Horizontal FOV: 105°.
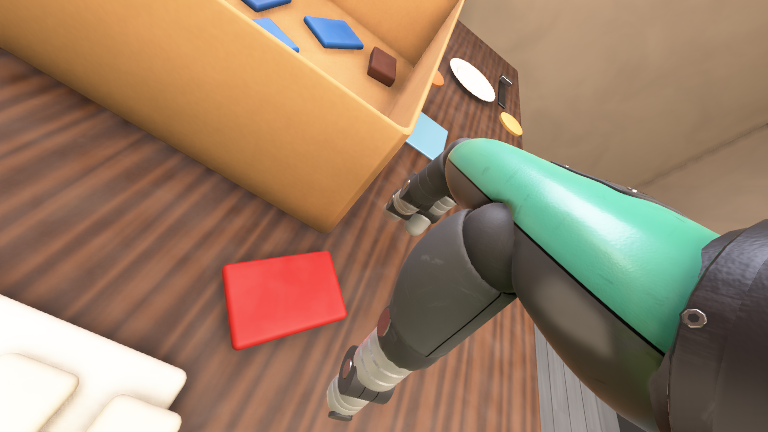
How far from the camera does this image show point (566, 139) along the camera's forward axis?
8.289ft

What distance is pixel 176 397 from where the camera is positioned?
24.6 cm

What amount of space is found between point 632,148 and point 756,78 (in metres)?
0.719

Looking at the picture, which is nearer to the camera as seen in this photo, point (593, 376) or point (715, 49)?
point (593, 376)

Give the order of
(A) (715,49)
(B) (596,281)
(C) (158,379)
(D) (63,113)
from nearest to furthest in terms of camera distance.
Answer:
(B) (596,281), (C) (158,379), (D) (63,113), (A) (715,49)

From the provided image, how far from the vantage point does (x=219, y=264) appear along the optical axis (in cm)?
31.2

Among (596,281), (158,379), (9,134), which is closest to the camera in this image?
(596,281)

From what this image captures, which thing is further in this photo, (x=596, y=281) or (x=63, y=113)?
(x=63, y=113)

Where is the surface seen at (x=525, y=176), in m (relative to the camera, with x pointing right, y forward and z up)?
(0.046, 0.096, 0.013)

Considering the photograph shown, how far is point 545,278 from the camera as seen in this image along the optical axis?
74 mm

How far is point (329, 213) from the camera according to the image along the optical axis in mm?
352

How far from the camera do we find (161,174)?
12.87 inches

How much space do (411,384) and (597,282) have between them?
1.134 feet

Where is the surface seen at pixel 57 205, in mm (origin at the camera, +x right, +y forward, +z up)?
(-297, 268, 10)

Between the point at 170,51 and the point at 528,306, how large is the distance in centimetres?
32.5

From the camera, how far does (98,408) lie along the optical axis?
20.6 centimetres

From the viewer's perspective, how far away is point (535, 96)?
7.713 ft

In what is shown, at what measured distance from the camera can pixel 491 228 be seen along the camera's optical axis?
0.300ft

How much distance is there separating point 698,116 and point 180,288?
126.34 inches

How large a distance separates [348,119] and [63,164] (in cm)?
28.4

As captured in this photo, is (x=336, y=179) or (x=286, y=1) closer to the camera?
(x=336, y=179)

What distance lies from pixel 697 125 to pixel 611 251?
3.191m

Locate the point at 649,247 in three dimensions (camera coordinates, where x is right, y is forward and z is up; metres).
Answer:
(0.055, 0.062, -0.007)
